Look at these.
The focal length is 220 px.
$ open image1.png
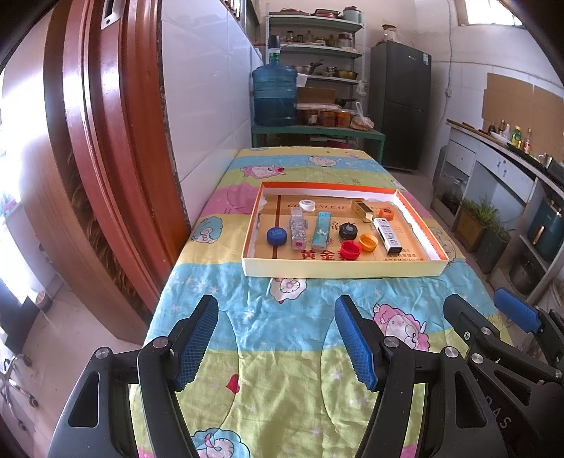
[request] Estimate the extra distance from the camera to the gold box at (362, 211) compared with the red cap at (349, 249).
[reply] Approx. 5.5 centimeters
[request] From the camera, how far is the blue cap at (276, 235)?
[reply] Approx. 32.1 centimeters
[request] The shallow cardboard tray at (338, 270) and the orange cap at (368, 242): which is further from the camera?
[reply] The orange cap
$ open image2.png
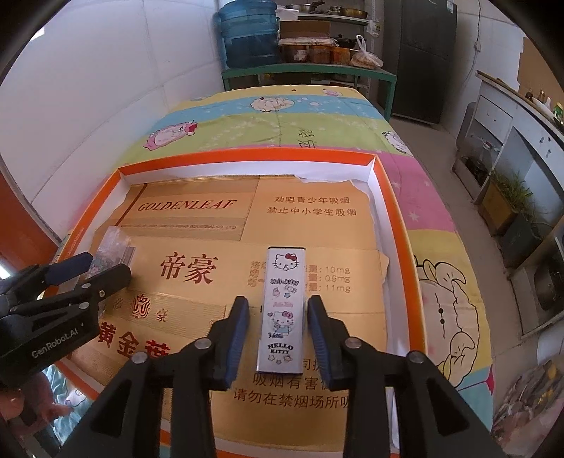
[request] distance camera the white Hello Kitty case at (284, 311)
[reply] Approx. 11.8 centimeters
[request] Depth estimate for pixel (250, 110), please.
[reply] Approx. 33.9 centimeters
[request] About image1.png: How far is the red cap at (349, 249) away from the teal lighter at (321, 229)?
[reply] Approx. 5.4 centimeters
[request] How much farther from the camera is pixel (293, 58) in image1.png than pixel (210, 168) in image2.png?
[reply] 152.8 centimeters
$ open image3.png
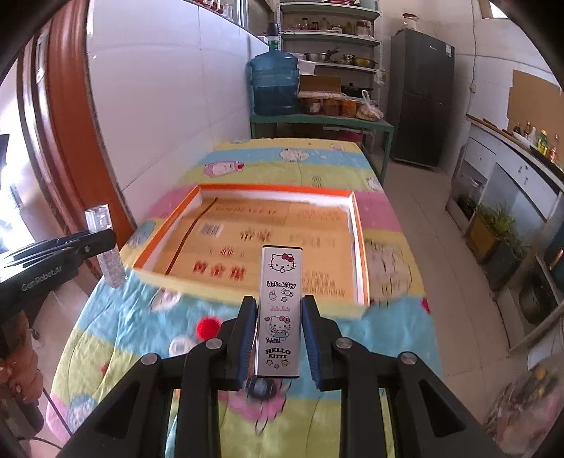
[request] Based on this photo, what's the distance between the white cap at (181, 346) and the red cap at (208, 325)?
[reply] Approx. 3.9 centimeters
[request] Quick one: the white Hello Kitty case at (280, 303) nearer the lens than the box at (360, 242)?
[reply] Yes
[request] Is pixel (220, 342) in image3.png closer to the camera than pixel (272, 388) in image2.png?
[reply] Yes
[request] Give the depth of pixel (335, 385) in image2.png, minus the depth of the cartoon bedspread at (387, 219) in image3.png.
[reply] -29.5 centimeters
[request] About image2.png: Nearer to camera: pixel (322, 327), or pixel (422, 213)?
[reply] Pixel (322, 327)
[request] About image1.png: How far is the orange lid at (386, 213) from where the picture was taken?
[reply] Approx. 37.9 centimeters
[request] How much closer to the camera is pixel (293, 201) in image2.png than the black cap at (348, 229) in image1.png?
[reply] 14.7 centimeters
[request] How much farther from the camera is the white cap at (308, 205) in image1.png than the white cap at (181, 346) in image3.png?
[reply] 19.4 centimeters
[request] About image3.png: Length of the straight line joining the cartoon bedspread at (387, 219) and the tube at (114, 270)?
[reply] Approx. 40.9 centimeters
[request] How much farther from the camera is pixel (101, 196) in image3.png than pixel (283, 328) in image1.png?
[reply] 6.5 centimeters
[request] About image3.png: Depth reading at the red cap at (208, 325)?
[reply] Approx. 21.7 centimeters
